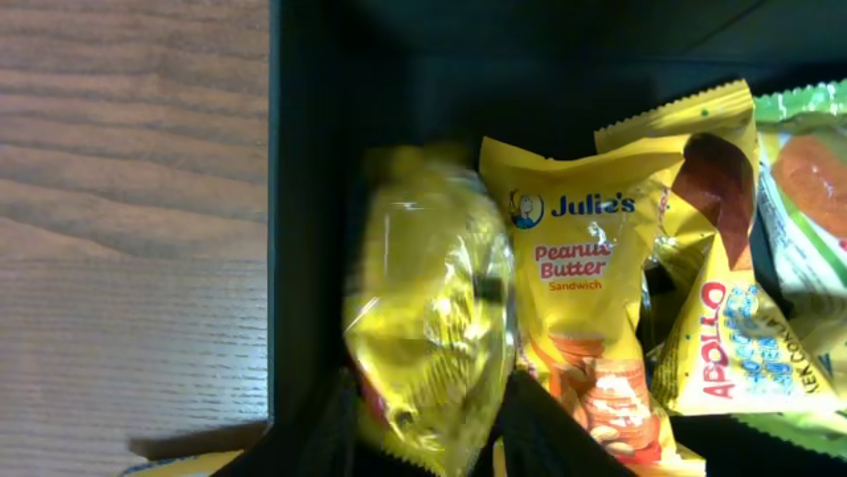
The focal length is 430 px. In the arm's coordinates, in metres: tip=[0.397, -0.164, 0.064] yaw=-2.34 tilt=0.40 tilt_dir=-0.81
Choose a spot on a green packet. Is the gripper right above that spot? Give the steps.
Green packet: at (807, 187)
Going straight down, the gripper lands at: (421, 317)
Error right in the picture ≈ 0.122 m
Error up in the picture ≈ 0.050 m
Picture right, in the arm's axes = (cos(yaw), sin(yaw)) = (cos(-2.34), sin(-2.34)) = (-0.696, -0.718)
Picture up, in the arm's axes = (-sin(yaw), cos(yaw)) = (0.718, -0.696)
Move = error right × picture right + error up × picture up = 0.122 × (-0.696, -0.718) + 0.050 × (0.718, -0.696) = (-0.049, -0.122) m
Goal = tip + move = (0.397, -0.164) + (-0.049, -0.122) = (0.348, -0.286) m
Distance to move = √((-0.049)² + (-0.122)²) = 0.131 m
Lined up (within 0.02 m)? 0.131 ≥ 0.02, so no
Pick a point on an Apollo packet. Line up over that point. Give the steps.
Apollo packet: at (721, 333)
Going straight down, the gripper lands at: (421, 317)
Error right in the picture ≈ 0.089 m
Error up in the picture ≈ 0.006 m, after correcting for the viewing angle (in raw pixels, the point is below the landing spot)
Picture right, in the arm's axes = (cos(yaw), sin(yaw)) = (cos(-2.34), sin(-2.34)) = (-0.696, -0.718)
Picture up, in the arm's axes = (-sin(yaw), cos(yaw)) = (0.718, -0.696)
Move = error right × picture right + error up × picture up = 0.089 × (-0.696, -0.718) + 0.006 × (0.718, -0.696) = (-0.058, -0.068) m
Goal = tip + move = (0.397, -0.164) + (-0.058, -0.068) = (0.339, -0.232) m
Distance to move = √((-0.058)² + (-0.068)²) = 0.089 m
Already lined up (within 0.02 m)? 0.089 ≥ 0.02, so no
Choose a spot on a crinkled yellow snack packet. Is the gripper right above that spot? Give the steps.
Crinkled yellow snack packet: at (430, 305)
Going straight down, the gripper lands at: (421, 317)
Error right in the picture ≈ 0.002 m
Error up in the picture ≈ 0.018 m
Picture right, in the arm's axes = (cos(yaw), sin(yaw)) = (cos(-2.34), sin(-2.34)) = (-0.696, -0.718)
Picture up, in the arm's axes = (-sin(yaw), cos(yaw)) = (0.718, -0.696)
Move = error right × picture right + error up × picture up = 0.002 × (-0.696, -0.718) + 0.018 × (0.718, -0.696) = (0.012, -0.014) m
Goal = tip + move = (0.397, -0.164) + (0.012, -0.014) = (0.409, -0.178) m
Distance to move = √(0.012² + (-0.014)²) = 0.018 m
Lined up (within 0.02 m)? 0.018 < 0.02, so yes
